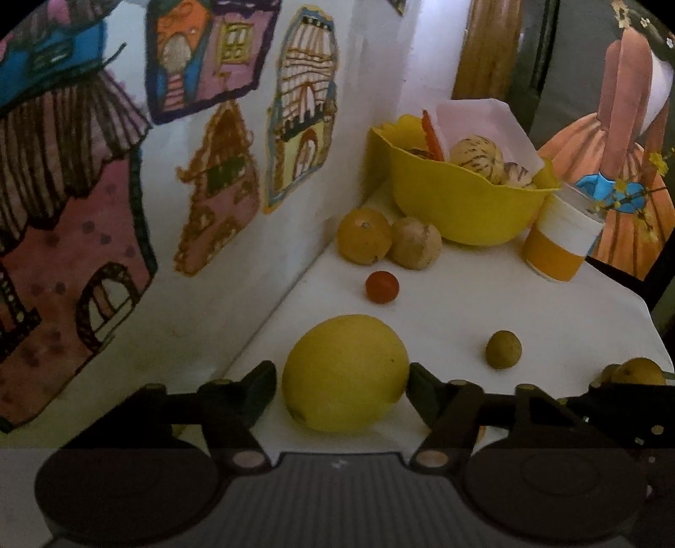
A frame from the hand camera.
Question: Estimate the distance from the camera to pixel (504, 287).
[A] 7.5 cm
[B] 3.9 cm
[C] 27.7 cm
[D] 14.4 cm
Answer: [C]

Question: How far back from the lens is pixel (262, 329)?
[A] 11.2 cm
[B] 19.2 cm
[C] 56.5 cm
[D] 33.0 cm
Answer: [B]

Question: Which is the far one, pixel (278, 445) or pixel (146, 319)?
[A] pixel (146, 319)
[B] pixel (278, 445)
Answer: [B]

Question: i need the depth for pixel (166, 133)
[A] 4.3 cm
[B] 6.1 cm
[C] 3.1 cm
[D] 2.2 cm
Answer: [B]

Question: How far is pixel (262, 329) to pixel (330, 39)?
[A] 17.9 cm
[B] 35.1 cm
Answer: [A]

Question: Depth of pixel (523, 198) from the viewer?
[A] 44.3 cm
[B] 23.6 cm
Answer: [B]

Question: From where this photo was taken, how far away is pixel (330, 39)?
[A] 13.1 cm
[B] 23.5 cm
Answer: [A]

